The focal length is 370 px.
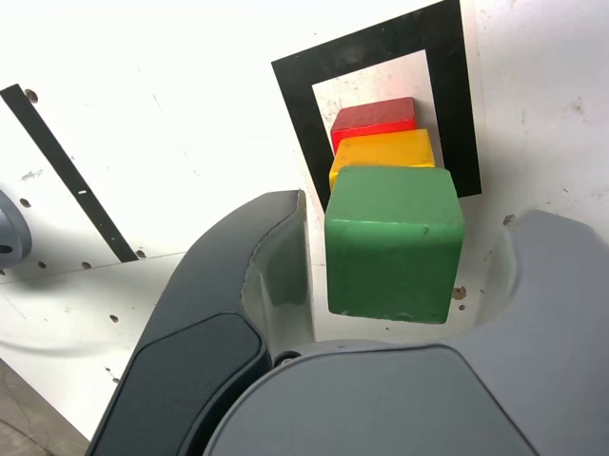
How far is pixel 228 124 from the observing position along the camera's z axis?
0.756 ft

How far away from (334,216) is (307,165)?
0.13 meters

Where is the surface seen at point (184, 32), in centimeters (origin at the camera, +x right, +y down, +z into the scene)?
(-6.5, -10.9, 20.5)

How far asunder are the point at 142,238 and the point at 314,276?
0.467ft

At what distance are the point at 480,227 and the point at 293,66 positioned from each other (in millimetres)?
150

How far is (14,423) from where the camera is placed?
2.35 metres

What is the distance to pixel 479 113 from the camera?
197 millimetres

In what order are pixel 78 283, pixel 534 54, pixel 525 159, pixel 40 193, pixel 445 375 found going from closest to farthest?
1. pixel 445 375
2. pixel 534 54
3. pixel 525 159
4. pixel 40 193
5. pixel 78 283

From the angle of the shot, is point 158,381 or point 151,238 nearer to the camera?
point 158,381

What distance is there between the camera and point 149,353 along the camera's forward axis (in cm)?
7.0

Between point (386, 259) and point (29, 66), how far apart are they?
26.1 cm

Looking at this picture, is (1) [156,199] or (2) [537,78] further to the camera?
(1) [156,199]

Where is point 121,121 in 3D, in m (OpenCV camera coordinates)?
(-0.119, -0.071, 0.244)

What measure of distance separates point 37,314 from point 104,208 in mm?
196

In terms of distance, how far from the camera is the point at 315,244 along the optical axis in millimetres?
267

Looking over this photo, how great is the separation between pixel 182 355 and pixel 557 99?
21.1 cm

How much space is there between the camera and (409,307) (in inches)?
4.70

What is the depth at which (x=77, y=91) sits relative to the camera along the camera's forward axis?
9.40 inches

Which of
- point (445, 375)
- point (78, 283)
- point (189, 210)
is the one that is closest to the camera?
point (445, 375)

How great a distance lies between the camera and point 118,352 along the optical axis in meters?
0.40

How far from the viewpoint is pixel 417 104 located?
201 millimetres

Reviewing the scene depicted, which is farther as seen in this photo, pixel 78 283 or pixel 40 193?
pixel 78 283

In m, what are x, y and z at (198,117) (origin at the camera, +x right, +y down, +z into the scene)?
(-0.065, -0.070, 0.232)
